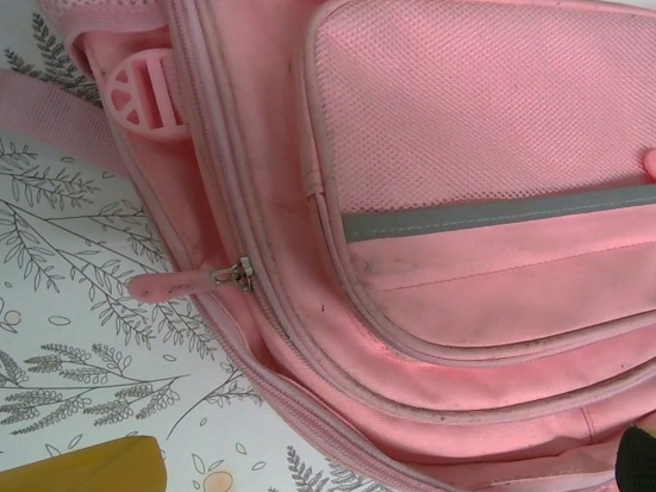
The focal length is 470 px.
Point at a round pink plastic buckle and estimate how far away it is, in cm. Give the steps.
Pixel: (141, 104)
Endpoints: (133, 54), (152, 139)
Size in the image = √((152 − 133)² + (139 − 54)²) = 87 px
Physical size ≈ 3.0 cm
Distance = focal length × physical size / size in the image = 470 × 3.0 / 87 = 16.2 cm
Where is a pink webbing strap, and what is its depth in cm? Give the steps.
Pixel: (41, 111)
Endpoints: (54, 146), (74, 98)
Size in the image = √((74 − 54)² + (146 − 98)²) = 52 px
Physical size ≈ 2.4 cm
Distance = focal length × physical size / size in the image = 470 × 2.4 / 52 = 21.7 cm
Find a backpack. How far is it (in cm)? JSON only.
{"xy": [454, 218], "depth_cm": 17.5}
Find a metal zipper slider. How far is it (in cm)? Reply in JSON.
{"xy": [197, 278], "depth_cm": 16.3}
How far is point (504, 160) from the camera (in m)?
0.19
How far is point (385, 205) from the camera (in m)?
0.17
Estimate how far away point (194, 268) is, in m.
0.17
